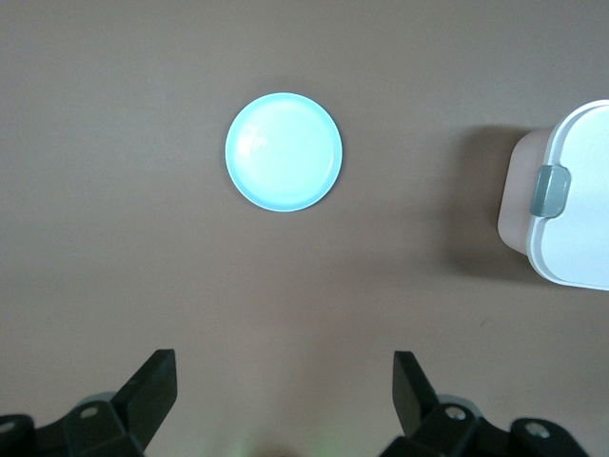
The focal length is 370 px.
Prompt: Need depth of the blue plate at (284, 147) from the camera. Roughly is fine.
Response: Looks like 0.59 meters.

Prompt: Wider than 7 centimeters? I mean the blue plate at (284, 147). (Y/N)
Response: Y

